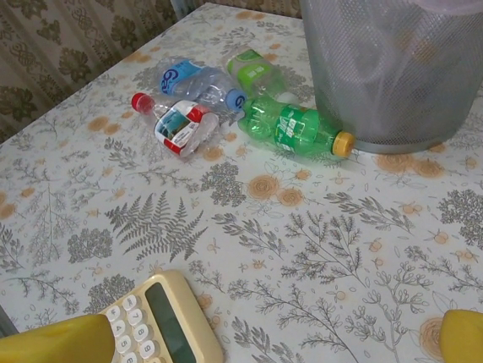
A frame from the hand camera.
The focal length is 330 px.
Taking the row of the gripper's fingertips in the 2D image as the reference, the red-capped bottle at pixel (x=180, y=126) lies above it.
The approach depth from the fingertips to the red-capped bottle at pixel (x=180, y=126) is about 41.5 cm.
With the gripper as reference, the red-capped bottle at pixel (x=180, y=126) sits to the left.
